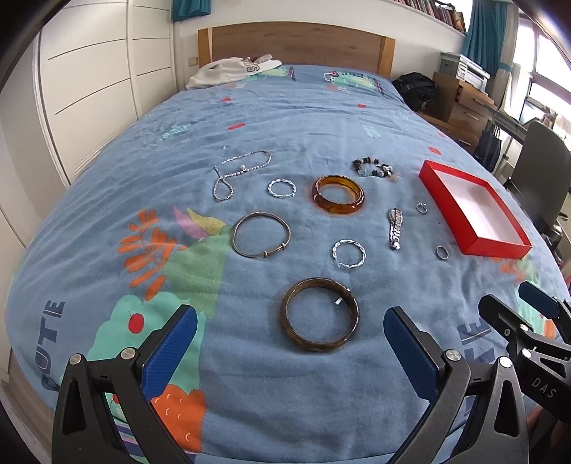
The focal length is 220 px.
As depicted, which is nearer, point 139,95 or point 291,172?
point 291,172

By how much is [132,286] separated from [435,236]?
39.7cm

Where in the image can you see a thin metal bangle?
(261,234)

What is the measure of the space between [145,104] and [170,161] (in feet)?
4.300

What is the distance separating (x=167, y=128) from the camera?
1.672 ft

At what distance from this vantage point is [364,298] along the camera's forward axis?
0.211 m

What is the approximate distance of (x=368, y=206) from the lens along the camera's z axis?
0.297 m

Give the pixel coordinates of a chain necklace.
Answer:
(239,173)

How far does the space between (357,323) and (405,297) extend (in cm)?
6.6

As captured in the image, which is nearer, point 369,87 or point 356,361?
point 356,361

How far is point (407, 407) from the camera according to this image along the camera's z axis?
0.442 ft

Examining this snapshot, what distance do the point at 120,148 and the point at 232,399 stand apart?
681 mm

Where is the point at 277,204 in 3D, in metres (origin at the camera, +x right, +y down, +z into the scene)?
(-0.018, -0.051, 0.292)

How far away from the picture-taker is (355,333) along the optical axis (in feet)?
0.613

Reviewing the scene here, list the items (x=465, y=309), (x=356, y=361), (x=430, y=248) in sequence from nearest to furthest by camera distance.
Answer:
(x=356, y=361)
(x=465, y=309)
(x=430, y=248)

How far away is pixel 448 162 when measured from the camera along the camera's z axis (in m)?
0.452

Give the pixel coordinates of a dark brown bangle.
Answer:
(318,315)

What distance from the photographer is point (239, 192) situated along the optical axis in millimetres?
303

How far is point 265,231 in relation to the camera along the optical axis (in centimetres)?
26.4

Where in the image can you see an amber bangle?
(339, 195)

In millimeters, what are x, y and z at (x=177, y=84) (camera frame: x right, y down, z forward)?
(-1015, -1423, 1394)
